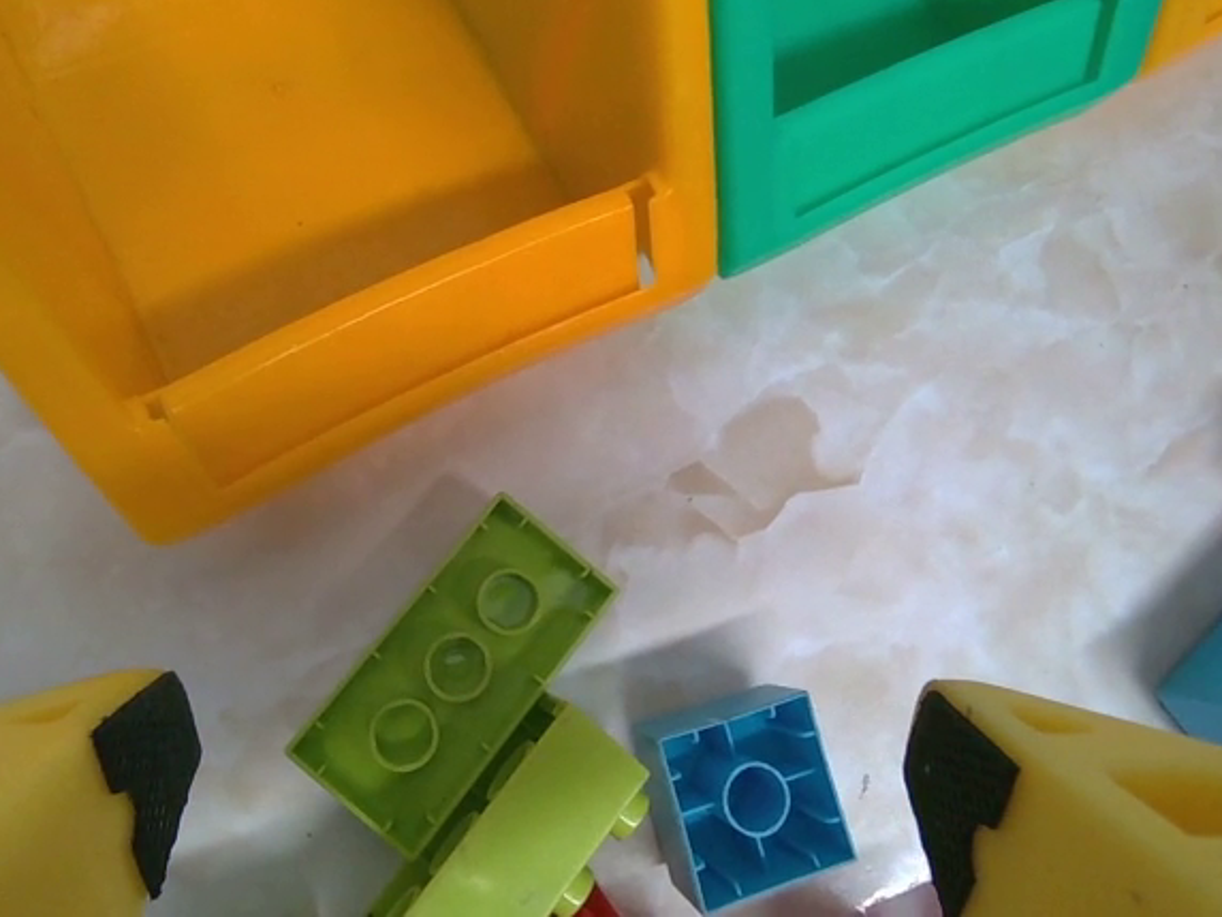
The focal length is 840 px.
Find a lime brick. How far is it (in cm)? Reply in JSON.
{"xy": [460, 672], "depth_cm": 16.5}
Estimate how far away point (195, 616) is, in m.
0.17
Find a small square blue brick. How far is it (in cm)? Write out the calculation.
Location: (748, 791)
Endpoints: (656, 825), (827, 769)
Size in the image = sqrt((827 - 656)**2 + (825 - 769)**2) = 180 px
Actual size ~ 3.5 cm
Distance = focal length * actual size / size in the image = 840 * 3.5 / 180 = 16.3 cm
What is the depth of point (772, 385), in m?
0.20
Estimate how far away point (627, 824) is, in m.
0.14
